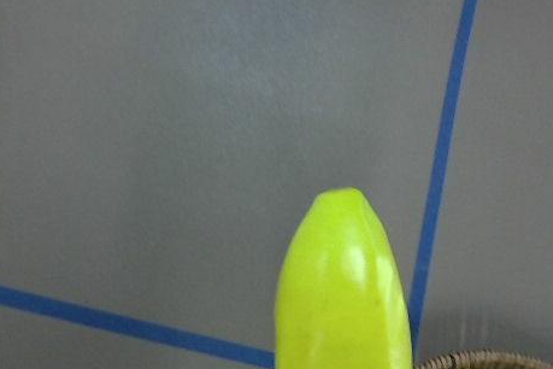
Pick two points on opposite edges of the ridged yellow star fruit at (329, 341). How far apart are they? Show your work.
Real size ≈ 3.4 cm
Opposite edges: (276, 341), (409, 341)
Size in pixels = 409 − 276 = 133 px
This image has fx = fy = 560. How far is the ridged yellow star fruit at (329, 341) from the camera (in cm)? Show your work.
Depth = focal length × real size ÷ size in pixels = 560 × 3.4 ÷ 133 = 14.3 cm
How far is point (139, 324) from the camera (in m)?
0.327
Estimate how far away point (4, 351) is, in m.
0.311
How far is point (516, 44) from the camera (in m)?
0.414
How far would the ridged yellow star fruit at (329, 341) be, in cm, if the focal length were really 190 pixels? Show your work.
Depth = focal length × real size ÷ size in pixels = 190 × 3.4 ÷ 133 = 4.9 cm
